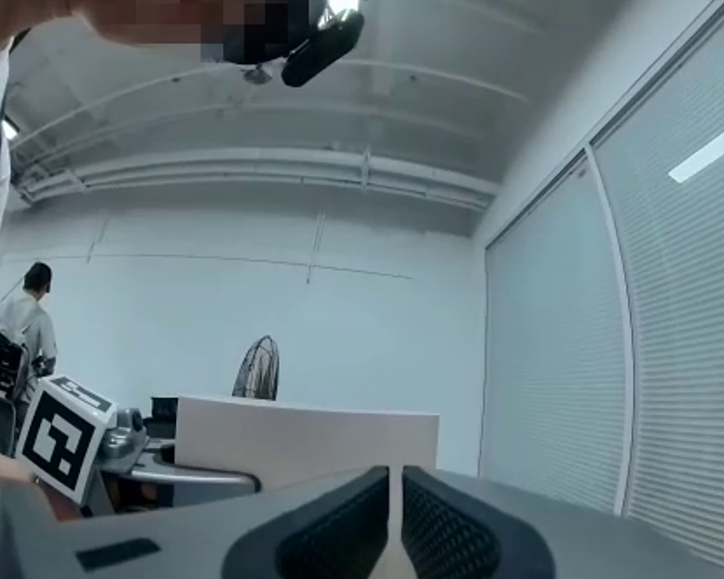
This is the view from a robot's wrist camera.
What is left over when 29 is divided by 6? The remainder is 5, since 6 times 4 is 24.
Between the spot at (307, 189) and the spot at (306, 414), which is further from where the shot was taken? The spot at (307, 189)
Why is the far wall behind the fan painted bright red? The far wall isn't red; it's a pale, whitish colour.
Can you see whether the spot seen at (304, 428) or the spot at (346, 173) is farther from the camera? The spot at (346, 173)
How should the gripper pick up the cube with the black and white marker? Grip it gently by two opposite sides and avoid scratching or covering the printed pattern.
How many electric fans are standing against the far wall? One fan.
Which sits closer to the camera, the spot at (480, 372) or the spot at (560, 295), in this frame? The spot at (560, 295)
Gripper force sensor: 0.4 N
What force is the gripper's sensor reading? The gripper's force sensor reads 0.4 N.
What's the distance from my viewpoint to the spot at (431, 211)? 8.6 ft
